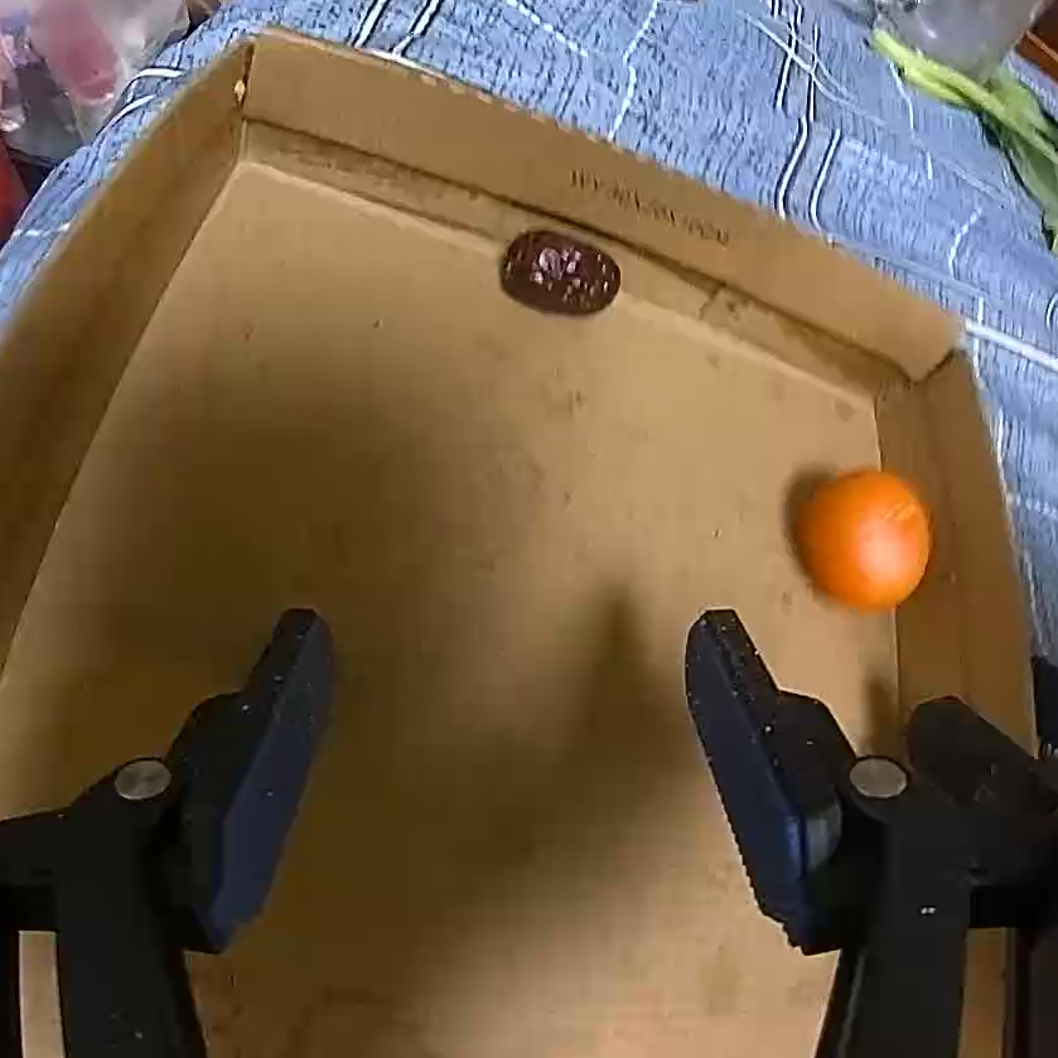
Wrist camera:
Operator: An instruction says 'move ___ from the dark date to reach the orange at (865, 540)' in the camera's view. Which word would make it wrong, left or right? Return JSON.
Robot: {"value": "left"}
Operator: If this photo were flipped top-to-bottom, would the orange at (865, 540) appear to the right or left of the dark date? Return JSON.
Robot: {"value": "right"}
